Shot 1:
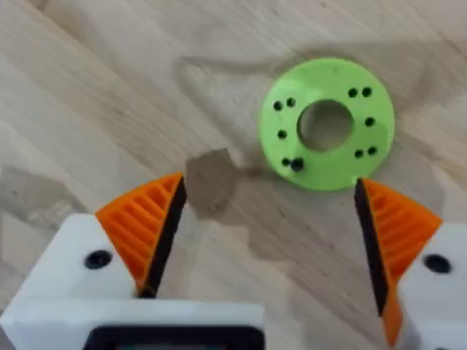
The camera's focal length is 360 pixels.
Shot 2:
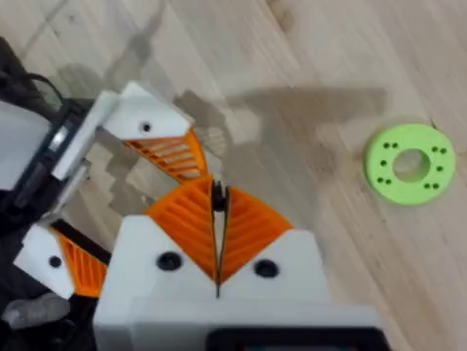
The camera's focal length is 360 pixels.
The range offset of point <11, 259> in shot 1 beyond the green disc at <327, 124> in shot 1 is 8.4 centimeters.
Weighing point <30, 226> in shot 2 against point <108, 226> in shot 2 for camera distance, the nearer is point <30, 226> in shot 2.
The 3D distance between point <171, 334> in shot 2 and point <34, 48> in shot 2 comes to 43.1 centimeters.
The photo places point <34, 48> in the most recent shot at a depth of 41.7 centimeters.
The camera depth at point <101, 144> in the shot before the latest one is 28.6 centimeters.
